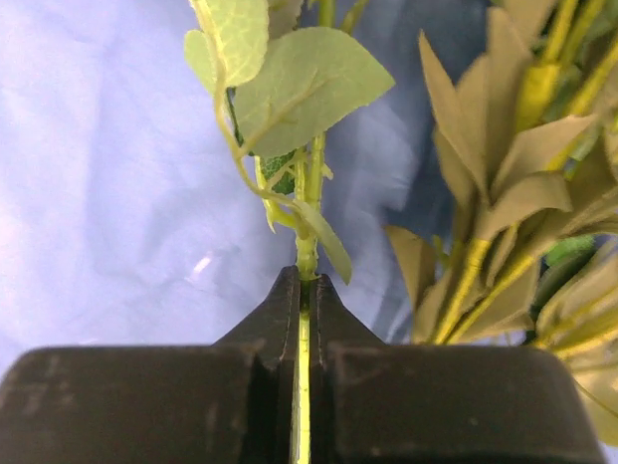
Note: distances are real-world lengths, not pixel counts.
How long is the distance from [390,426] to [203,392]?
1.5 cm

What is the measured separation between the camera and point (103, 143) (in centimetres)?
13.5

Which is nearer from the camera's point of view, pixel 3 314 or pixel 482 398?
pixel 482 398

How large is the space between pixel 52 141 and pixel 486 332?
0.161m

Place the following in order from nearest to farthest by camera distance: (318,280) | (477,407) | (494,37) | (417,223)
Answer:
(477,407)
(494,37)
(318,280)
(417,223)

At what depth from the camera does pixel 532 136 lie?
0.104m

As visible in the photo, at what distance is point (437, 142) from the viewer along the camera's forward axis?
0.395 ft

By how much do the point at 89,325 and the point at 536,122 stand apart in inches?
7.15

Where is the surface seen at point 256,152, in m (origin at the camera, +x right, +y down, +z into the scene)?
(-0.014, -0.021, 0.102)

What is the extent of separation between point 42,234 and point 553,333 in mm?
199

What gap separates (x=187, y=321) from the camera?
16.4 centimetres

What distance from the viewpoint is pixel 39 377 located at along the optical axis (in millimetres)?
32

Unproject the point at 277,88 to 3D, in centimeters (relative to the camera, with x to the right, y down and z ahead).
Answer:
(-0.8, -3.6, 9.7)

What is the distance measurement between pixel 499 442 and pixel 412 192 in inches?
4.72

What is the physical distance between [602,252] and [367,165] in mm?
93

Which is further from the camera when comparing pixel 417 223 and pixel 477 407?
pixel 417 223

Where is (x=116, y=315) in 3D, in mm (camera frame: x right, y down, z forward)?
(-80, 35, 163)

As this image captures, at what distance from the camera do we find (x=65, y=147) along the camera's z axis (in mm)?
135

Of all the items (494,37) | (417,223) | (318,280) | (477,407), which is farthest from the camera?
(417,223)

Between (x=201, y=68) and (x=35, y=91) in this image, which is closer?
(x=201, y=68)

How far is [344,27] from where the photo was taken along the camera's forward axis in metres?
0.115

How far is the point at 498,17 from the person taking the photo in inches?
3.96

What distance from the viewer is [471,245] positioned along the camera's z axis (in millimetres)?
120
